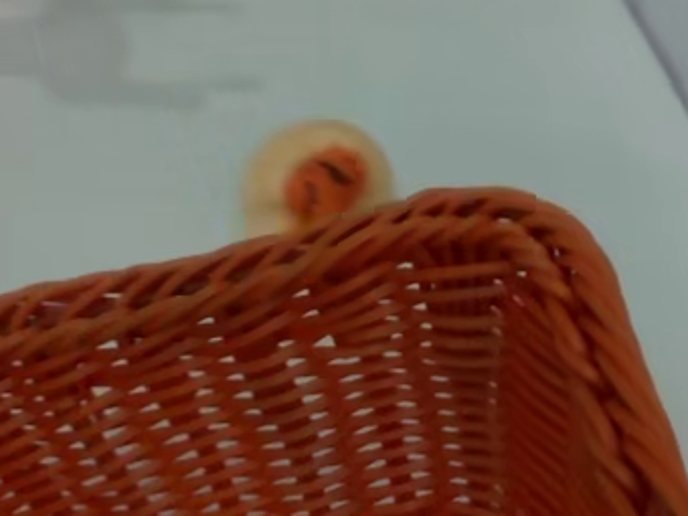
the pastry at pixel (316, 179) z-depth - 16.2 inches
the spot at pixel (23, 223) z-depth - 18.4 inches
the spot at pixel (166, 466) z-depth - 12.9 inches
the spot at pixel (23, 255) z-depth - 17.9 inches
the spot at pixel (209, 49) z-depth - 22.3 inches
